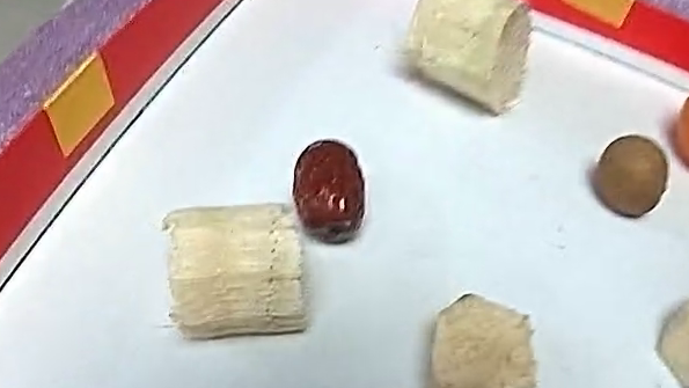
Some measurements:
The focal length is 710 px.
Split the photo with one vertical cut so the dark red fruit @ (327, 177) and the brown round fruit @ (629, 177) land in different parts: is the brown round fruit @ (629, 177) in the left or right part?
Right.
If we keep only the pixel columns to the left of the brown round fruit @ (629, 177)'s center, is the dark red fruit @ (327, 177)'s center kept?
Yes.
